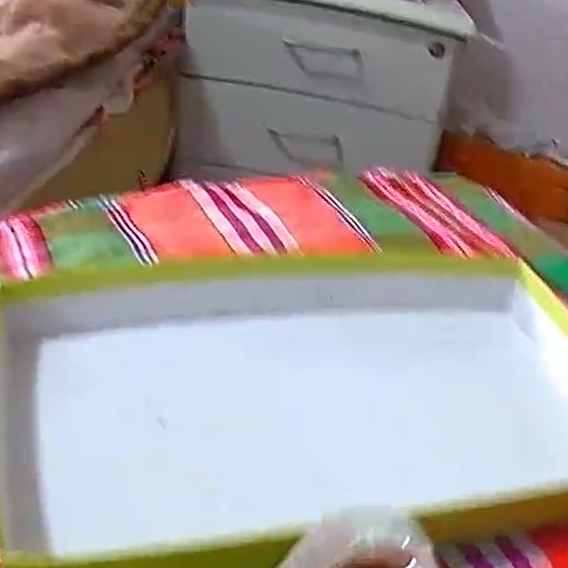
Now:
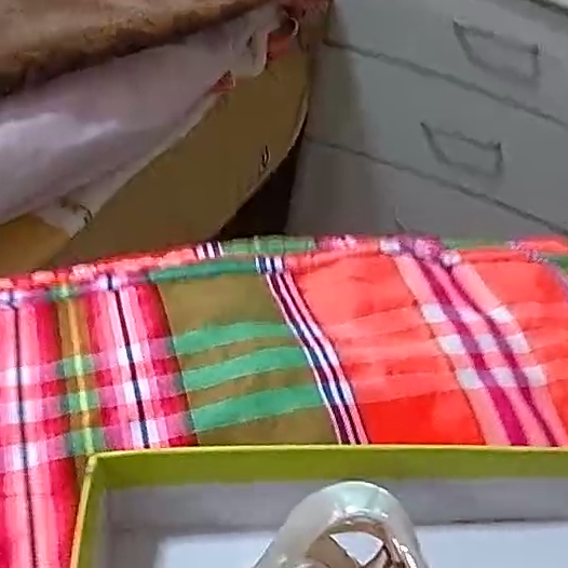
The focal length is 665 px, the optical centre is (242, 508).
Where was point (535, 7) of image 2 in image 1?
[352, 17]
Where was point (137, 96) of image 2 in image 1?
[27, 131]
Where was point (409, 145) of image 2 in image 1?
[262, 151]
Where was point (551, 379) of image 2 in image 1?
[299, 241]
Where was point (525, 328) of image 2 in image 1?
[282, 216]
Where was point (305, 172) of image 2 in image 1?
hidden
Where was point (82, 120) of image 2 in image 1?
out of view
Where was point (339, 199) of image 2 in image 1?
hidden
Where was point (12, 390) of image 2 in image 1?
out of view
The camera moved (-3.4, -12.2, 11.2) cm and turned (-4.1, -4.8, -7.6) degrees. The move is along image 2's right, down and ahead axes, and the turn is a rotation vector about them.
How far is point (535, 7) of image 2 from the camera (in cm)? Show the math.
In image 1: (352, 17)
Lens distortion: too large to triangulate
Estimated depth: about 52.1 cm
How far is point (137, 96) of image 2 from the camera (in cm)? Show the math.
In image 1: (27, 131)
Lens distortion: too large to triangulate
Estimated depth: about 43.8 cm
